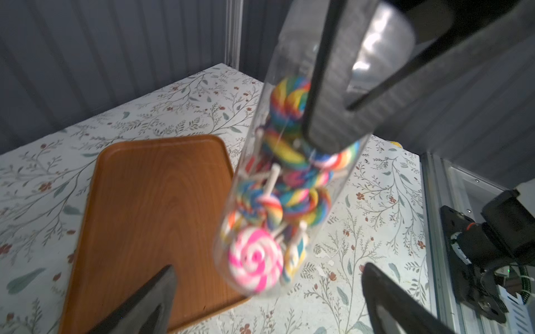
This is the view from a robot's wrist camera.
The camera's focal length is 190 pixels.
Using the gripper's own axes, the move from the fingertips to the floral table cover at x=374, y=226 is 8.1 inches to the right, 6.8 inches down and 8.3 inches forward.
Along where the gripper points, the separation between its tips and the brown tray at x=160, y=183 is 8.4 inches.
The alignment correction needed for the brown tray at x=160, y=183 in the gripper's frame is 7.3 inches to the left and 3.3 inches down.
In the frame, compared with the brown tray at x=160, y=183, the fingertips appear lower.
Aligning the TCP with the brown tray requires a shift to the left.
